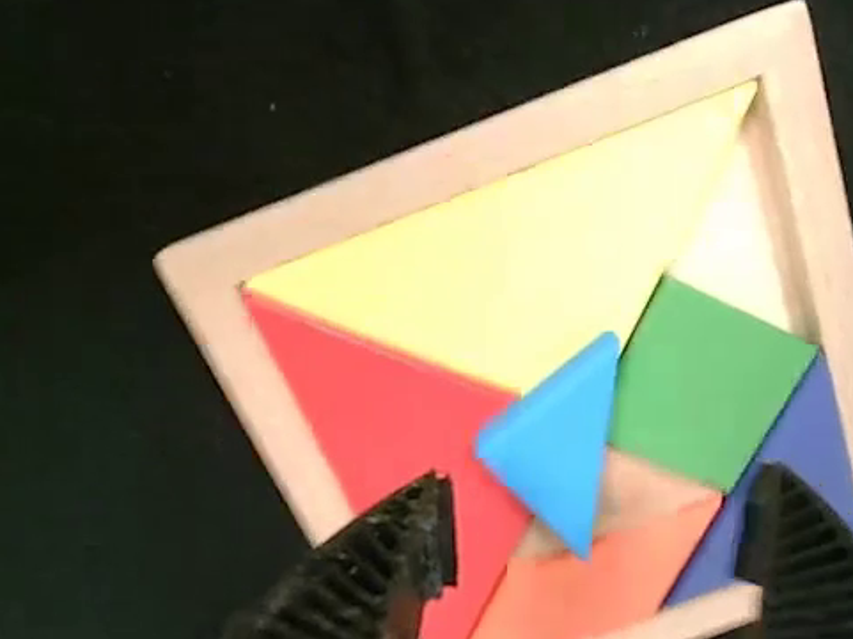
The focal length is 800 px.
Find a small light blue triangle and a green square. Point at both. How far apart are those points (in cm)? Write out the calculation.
Small light blue triangle: pixel (555, 446), depth ≈ 15.7 cm
Green square: pixel (712, 384), depth ≈ 16.7 cm
Offset across the image ≈ 3.5 cm
Depth offset = 16.7 − 15.7 = 1.0 cm
Total distance = √(offset across the image² + depth offset²) = √(3.5² + 1.0²) = 3.6 cm
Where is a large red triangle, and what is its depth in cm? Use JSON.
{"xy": [366, 410], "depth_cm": 16.1}
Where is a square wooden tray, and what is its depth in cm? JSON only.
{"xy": [217, 304], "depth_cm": 14.9}
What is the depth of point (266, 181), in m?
0.147
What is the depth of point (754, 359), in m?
0.167
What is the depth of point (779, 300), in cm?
16.8
